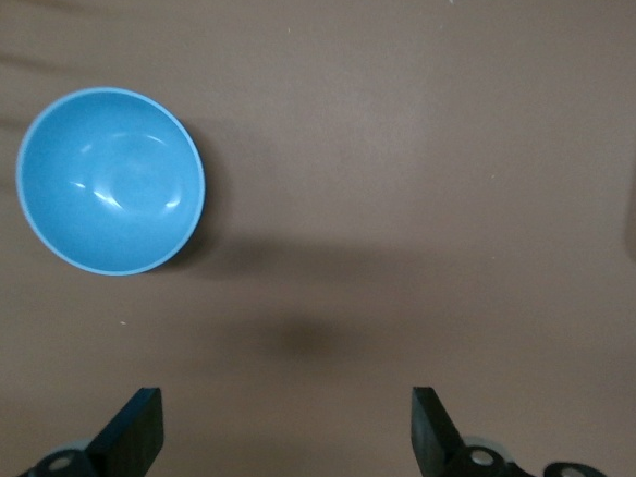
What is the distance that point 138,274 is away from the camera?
0.37m

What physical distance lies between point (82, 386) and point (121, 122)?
0.24 meters

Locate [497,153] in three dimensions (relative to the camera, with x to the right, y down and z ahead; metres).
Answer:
(0.151, -0.072, 0.355)

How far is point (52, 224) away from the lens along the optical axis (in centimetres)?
31.4

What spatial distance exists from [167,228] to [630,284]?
0.40m

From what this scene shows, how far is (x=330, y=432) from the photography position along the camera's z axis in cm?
38.5

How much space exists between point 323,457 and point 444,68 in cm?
36.0

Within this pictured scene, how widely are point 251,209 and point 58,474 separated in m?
0.27

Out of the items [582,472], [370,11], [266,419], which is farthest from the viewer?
[266,419]

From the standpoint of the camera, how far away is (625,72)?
34.8 cm

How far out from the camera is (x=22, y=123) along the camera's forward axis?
34.6cm

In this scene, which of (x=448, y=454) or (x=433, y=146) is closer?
(x=448, y=454)

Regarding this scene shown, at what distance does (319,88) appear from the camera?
0.35 m

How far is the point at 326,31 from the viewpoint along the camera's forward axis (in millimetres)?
340

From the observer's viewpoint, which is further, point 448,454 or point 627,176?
point 627,176

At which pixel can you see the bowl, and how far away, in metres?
[110, 181], 0.338 metres

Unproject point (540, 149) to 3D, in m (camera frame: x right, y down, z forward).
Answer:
(0.188, -0.075, 0.355)

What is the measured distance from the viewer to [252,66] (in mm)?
343
